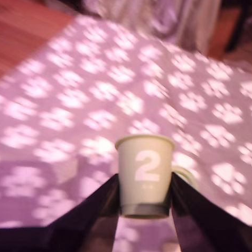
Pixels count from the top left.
which of the point at (x=47, y=210) and the cream capsule at (x=144, y=175) does the camera see from farther away
Reply in plain English.
Answer:
The point at (x=47, y=210) is more distant.
What is the depth value of the point at (x=124, y=104)? I need it in inches. Reply in plain English.
Answer:
11.4 inches, roughly.
How far does the point at (x=144, y=53) lie from the point of view of this shot? I need it in inches. Reply in plain English.
Answer:
Close to 14.2 inches.
Compared with the point at (x=246, y=15), is the point at (x=155, y=132) closer to the camera? (Y/N)
Answer:
Y
nearer the camera? the point at (x=204, y=72) or the point at (x=210, y=126)
Reply in plain English.
Answer:
The point at (x=210, y=126) is in front.
